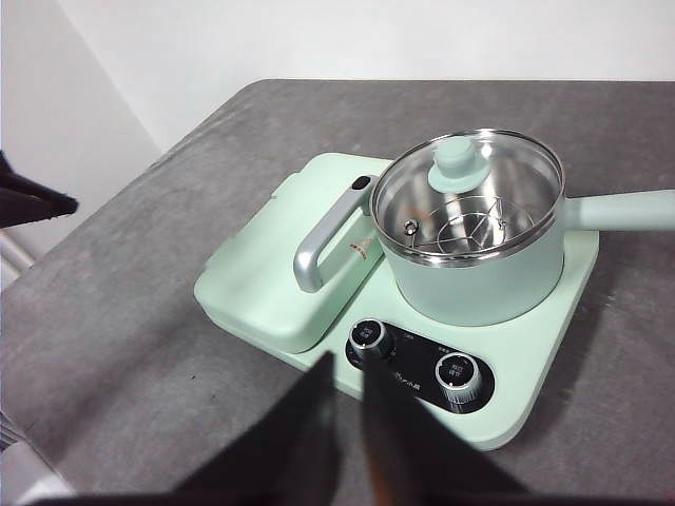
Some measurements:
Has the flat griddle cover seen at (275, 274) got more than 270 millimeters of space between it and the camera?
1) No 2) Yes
2
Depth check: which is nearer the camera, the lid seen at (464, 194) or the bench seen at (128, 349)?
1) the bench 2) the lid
2
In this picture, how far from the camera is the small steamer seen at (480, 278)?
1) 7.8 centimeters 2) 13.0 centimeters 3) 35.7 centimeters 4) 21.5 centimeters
3
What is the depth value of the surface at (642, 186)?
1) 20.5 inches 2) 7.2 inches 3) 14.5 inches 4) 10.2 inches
1
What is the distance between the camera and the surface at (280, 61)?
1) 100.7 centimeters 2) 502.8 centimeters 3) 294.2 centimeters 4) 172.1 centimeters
1
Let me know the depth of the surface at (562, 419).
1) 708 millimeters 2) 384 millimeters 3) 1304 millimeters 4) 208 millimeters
2
